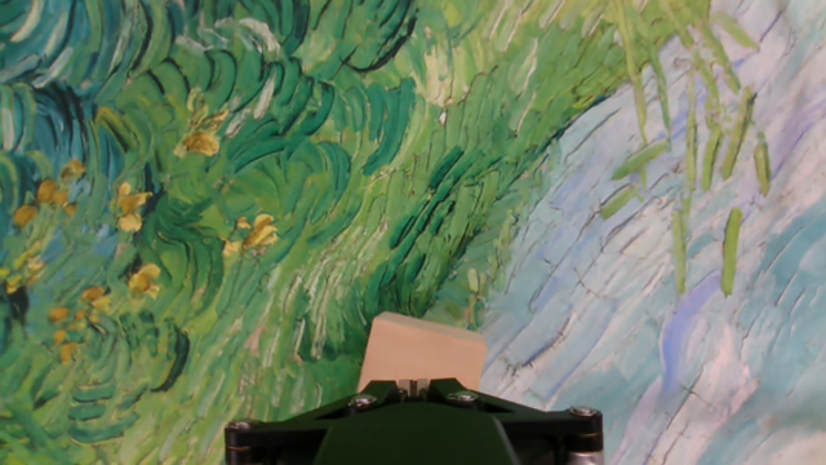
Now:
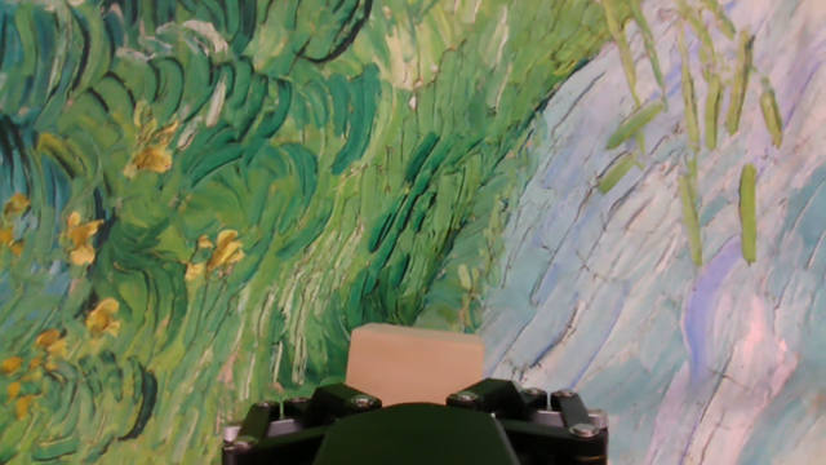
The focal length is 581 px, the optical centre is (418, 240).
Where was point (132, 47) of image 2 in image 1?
[191, 36]
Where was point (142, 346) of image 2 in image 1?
[179, 310]
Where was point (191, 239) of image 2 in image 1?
[231, 219]
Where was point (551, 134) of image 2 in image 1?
[564, 161]
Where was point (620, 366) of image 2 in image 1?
[601, 373]
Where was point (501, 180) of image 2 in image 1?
[514, 197]
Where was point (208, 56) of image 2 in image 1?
[261, 53]
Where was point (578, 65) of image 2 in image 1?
[596, 100]
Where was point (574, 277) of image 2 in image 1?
[570, 290]
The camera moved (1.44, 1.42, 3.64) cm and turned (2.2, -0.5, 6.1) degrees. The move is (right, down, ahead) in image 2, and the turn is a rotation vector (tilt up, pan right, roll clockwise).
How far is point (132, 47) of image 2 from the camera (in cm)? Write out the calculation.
In image 1: (191, 36)
Lens distortion: small
Without the rotation = (191, 36) rotated by (-2.2, 0.5, -6.1) degrees = (181, 86)
Disparity in x = 181 - 132 = 49 px
Pixels from centre = 181 - 418 = -237 px
Depth = (focal length * move right - pixels from centre * move ahead) / disparity = (581 * 1.44 - (-237) * 3.64) / 49 = (836.64 - (-862.68)) / 49 = 1699.32 / 49 = 34.7 cm
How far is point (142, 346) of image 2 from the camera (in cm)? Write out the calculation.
In image 1: (179, 310)
Lens distortion: small
Without the rotation = (179, 310) rotated by (-2.2, 0.5, -6.1) degrees = (193, 357)
Disparity in x = 193 - 142 = 51 px
Pixels from centre = 193 - 418 = -225 px
Depth = (focal length * move right - pixels from centre * move ahead) / disparity = (581 * 1.44 - (-225) * 3.64) / 51 = (836.64 - (-819)) / 51 = 1655.64 / 51 = 32.5 cm
